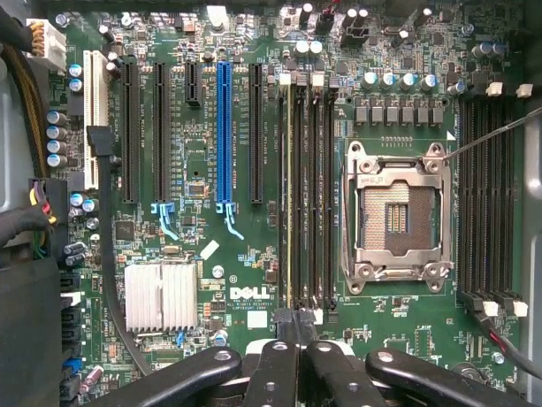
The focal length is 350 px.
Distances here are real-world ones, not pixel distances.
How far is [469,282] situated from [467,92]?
12.8 cm

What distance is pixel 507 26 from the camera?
0.24 meters

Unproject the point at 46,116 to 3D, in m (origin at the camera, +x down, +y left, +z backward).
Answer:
(-0.056, 0.144, -0.221)

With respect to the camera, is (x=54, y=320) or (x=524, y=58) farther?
(x=524, y=58)

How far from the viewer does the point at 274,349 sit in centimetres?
11.0

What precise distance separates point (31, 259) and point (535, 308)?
324mm

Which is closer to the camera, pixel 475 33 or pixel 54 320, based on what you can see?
pixel 54 320

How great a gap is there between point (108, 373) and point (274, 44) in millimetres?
248

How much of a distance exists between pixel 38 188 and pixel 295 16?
0.637 feet

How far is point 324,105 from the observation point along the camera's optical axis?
0.763ft

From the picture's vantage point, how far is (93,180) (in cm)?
21.5

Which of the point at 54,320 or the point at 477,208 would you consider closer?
the point at 54,320

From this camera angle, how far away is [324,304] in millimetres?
230

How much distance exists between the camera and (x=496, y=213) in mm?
238

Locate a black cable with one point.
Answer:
[109, 253]

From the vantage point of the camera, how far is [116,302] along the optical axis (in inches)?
8.96

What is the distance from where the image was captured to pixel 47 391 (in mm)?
192

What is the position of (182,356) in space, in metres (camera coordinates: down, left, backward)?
(0.103, 0.060, -0.234)

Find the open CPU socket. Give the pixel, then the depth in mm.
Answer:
[396, 212], 236 mm
